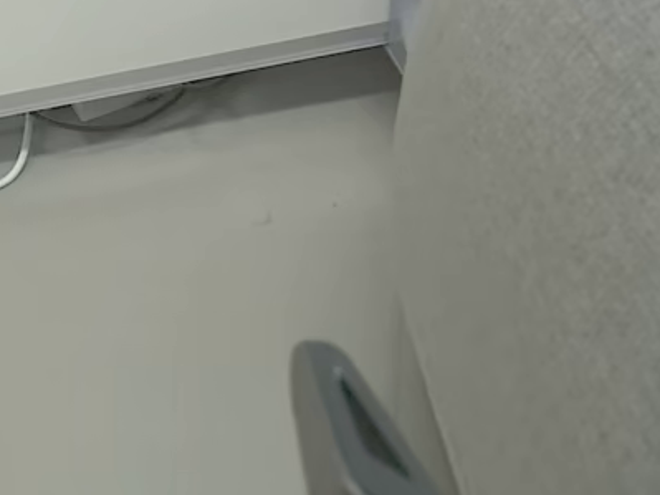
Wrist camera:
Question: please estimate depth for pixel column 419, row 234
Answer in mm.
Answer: Approximately 381 mm.

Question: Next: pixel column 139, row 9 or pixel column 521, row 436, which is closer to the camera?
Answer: pixel column 521, row 436

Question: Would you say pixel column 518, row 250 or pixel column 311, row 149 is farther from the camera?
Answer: Pixel column 311, row 149 is the more distant one.

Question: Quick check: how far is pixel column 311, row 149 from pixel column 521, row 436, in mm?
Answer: Looks like 476 mm.

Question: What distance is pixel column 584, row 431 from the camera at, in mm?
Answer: Roughly 229 mm from the viewpoint.

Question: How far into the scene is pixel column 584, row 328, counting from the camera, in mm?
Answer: 229 mm or so.

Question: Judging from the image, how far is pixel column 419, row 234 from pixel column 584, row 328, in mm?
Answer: Somewhere around 157 mm.

